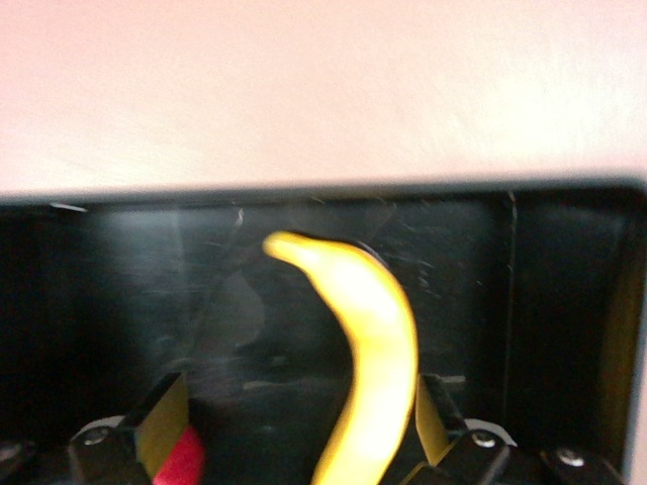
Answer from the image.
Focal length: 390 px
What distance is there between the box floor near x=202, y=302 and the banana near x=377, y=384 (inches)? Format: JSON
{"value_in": 4.8}

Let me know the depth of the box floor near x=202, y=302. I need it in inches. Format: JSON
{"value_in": 10.1}

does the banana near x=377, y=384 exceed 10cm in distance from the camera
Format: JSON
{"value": true}

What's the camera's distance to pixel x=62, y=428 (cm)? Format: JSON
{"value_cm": 26.2}

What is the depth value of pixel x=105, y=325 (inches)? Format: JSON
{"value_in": 10.4}

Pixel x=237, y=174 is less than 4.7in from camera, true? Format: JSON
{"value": false}

